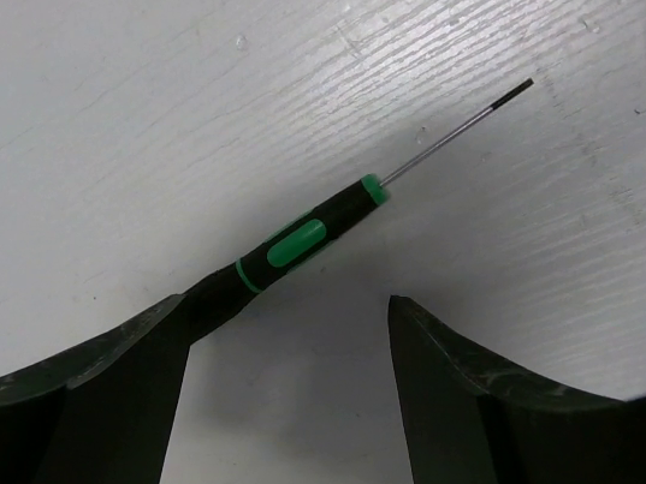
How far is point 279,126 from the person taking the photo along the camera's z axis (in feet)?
0.483

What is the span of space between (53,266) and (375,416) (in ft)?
0.433

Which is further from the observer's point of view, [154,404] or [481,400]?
[154,404]

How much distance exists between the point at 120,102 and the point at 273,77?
0.174 feet

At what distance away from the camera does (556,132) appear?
13.4 cm

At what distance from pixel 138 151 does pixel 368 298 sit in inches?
3.59

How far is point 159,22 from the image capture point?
0.146 m

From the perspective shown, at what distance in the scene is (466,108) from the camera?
13.7 cm

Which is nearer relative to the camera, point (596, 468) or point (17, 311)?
point (596, 468)

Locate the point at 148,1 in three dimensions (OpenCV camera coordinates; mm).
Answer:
(-54, -74, 145)

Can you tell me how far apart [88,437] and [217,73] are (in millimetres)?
110

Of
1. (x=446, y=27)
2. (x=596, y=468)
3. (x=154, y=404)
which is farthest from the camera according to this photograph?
(x=446, y=27)

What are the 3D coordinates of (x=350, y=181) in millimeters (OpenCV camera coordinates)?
(8, -19, 147)

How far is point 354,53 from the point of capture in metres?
0.138

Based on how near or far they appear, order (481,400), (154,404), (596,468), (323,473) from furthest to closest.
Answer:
(323,473) > (154,404) > (481,400) > (596,468)

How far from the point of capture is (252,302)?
0.163 metres

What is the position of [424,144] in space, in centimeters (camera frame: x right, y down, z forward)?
(3.0, -2.9, 14.1)

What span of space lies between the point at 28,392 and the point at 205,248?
9.3 centimetres

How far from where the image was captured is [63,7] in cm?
15.0

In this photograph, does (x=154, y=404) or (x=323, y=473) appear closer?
(x=154, y=404)

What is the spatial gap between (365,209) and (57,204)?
11.2cm

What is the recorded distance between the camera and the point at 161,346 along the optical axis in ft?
0.389

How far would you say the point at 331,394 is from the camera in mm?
166
